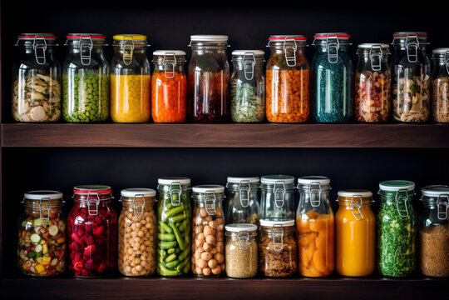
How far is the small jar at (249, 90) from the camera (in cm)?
177.7
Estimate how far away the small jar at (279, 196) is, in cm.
184.5
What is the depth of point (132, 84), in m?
1.771
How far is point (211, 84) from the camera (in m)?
1.776
